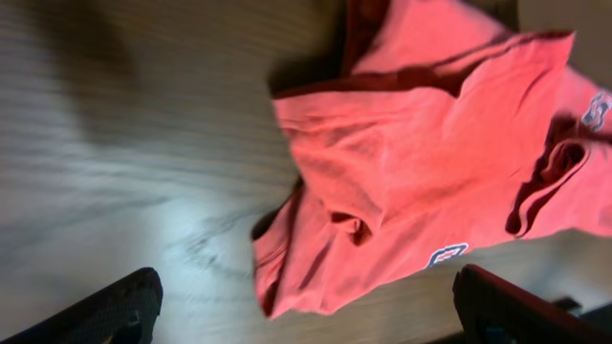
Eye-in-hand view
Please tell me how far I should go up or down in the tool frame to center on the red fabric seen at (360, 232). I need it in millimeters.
Shift 63 millimeters down.
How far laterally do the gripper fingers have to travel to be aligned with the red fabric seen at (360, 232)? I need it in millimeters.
It's 37 millimeters right.
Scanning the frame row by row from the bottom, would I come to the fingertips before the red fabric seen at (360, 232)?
Yes.
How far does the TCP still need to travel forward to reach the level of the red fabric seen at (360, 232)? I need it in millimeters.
Around 109 millimeters forward.
